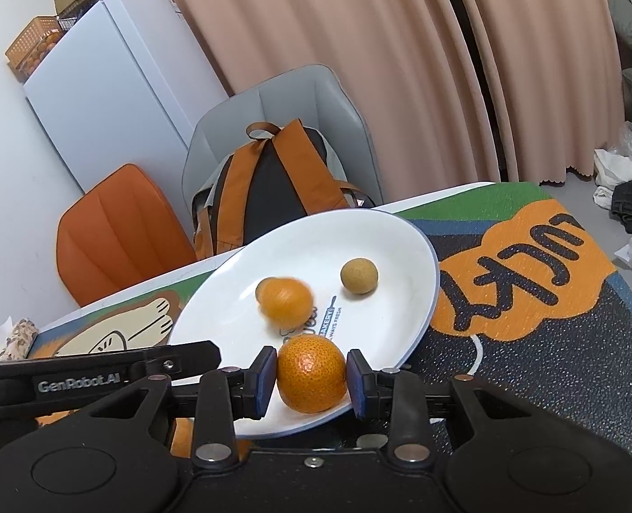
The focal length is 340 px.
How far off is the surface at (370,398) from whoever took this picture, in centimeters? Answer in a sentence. The surface at (370,398) has a depth from the camera of 9.4cm.
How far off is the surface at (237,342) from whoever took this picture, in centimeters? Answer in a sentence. The surface at (237,342) has a depth from the camera of 25.4cm.
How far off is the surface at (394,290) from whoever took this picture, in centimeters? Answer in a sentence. The surface at (394,290) has a depth from the camera of 22.4cm.
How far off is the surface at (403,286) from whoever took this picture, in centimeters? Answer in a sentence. The surface at (403,286) has a depth from the camera of 21.6cm.
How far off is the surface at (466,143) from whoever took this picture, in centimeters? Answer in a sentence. The surface at (466,143) has a depth from the camera of 126.5cm.
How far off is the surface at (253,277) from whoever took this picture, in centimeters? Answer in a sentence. The surface at (253,277) has a depth from the camera of 29.5cm.
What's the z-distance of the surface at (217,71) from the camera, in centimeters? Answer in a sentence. From the lens, the surface at (217,71) is about 119.9cm away.
